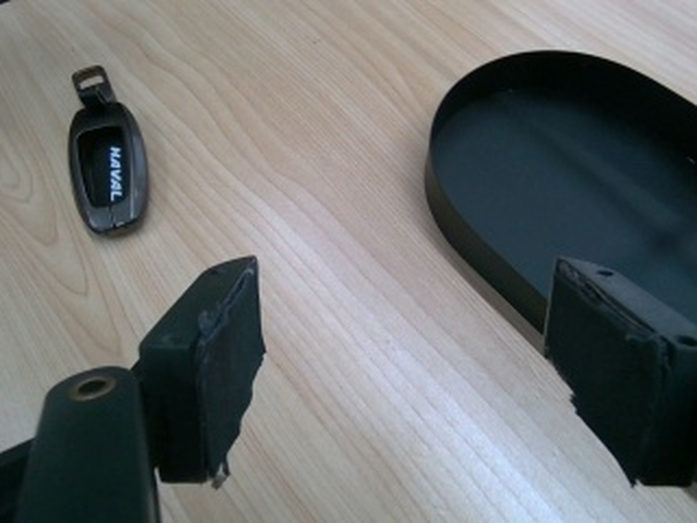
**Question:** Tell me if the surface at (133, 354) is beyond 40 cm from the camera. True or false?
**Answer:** False.

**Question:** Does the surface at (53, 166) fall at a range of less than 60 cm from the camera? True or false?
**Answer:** True.

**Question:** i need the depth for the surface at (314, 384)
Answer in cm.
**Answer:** Approx. 22.3 cm.

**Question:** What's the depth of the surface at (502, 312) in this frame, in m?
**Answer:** Approx. 0.237 m.

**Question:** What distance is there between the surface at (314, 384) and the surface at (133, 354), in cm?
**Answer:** Approx. 9.0 cm.

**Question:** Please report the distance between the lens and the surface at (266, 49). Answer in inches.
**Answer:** Approx. 12.9 in.

